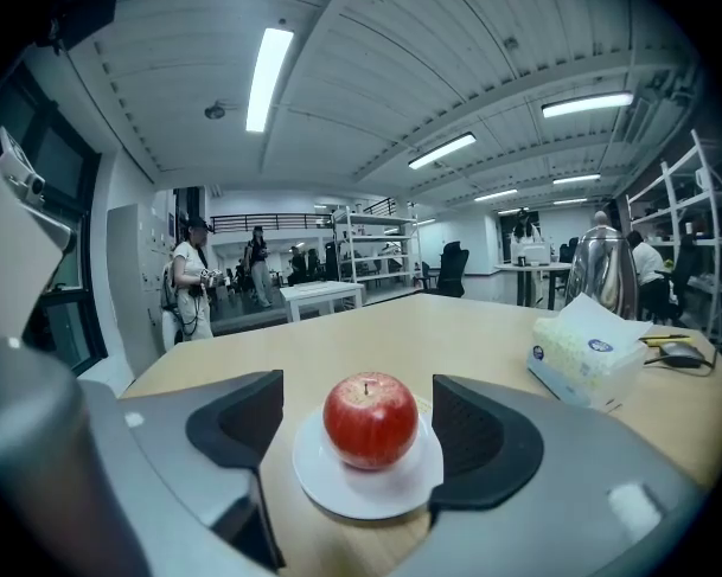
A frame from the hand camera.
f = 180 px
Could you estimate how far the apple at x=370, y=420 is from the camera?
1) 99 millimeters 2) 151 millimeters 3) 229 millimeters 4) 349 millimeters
1
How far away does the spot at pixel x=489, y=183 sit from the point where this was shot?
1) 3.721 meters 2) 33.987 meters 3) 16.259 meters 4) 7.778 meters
1
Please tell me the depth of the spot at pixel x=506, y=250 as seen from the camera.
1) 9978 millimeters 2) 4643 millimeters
2
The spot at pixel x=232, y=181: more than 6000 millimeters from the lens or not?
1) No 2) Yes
1
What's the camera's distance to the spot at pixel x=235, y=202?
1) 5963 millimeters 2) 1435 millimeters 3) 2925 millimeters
1
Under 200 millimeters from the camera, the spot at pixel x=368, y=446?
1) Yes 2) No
1
